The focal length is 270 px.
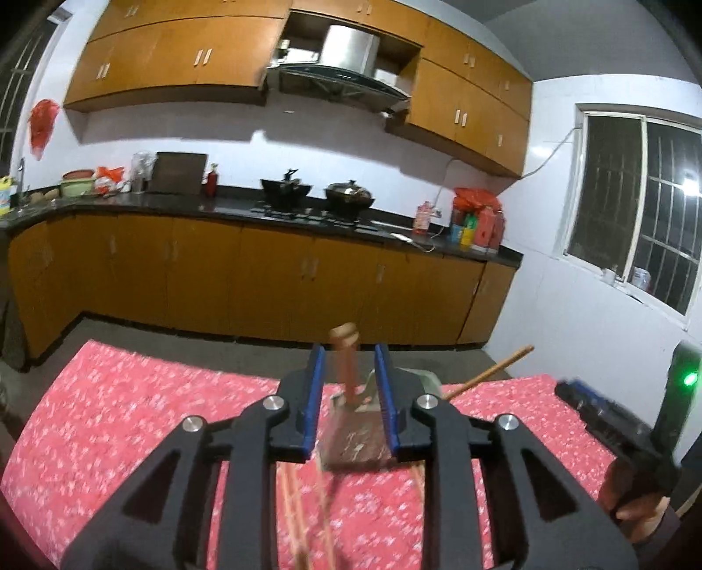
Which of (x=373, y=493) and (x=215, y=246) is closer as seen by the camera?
(x=373, y=493)

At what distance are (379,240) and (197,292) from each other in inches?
40.60

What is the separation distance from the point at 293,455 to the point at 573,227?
211.9cm

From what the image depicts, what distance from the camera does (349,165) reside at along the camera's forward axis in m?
1.780

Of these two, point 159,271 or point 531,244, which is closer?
point 159,271

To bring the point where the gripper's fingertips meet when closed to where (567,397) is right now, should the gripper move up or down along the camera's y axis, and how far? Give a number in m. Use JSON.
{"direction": "down", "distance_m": 0.068}

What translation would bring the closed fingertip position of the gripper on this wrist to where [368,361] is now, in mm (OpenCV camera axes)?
(115, 431, 1486)

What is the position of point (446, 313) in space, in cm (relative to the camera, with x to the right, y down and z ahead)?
(66.0, 18.8, 176.2)

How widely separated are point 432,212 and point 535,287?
1.013 meters

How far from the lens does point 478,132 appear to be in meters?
1.525

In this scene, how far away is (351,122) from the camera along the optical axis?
1.664m

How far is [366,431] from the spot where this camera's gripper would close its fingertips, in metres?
0.192

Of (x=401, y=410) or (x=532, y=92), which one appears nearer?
(x=401, y=410)

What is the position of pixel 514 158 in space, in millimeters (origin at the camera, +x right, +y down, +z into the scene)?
(1297, -1007, 1665)

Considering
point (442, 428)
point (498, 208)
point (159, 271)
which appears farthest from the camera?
point (498, 208)

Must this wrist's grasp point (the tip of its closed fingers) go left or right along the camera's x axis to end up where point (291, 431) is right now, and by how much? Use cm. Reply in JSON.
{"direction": "left", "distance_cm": 1.7}

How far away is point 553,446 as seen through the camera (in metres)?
0.364

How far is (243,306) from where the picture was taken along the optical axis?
54.81 inches

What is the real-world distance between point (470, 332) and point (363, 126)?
173.0 centimetres

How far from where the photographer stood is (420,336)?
178.8 centimetres

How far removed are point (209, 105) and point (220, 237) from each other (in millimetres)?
1059

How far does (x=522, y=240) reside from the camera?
1768 millimetres

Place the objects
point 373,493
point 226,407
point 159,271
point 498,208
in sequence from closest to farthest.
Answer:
point 373,493 → point 226,407 → point 159,271 → point 498,208

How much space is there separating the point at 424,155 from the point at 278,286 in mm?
1481

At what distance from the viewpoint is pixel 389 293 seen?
158.5 centimetres

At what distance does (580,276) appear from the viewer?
1.272m

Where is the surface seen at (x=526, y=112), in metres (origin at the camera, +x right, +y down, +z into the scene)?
(1.466, -1.444, 1.530)
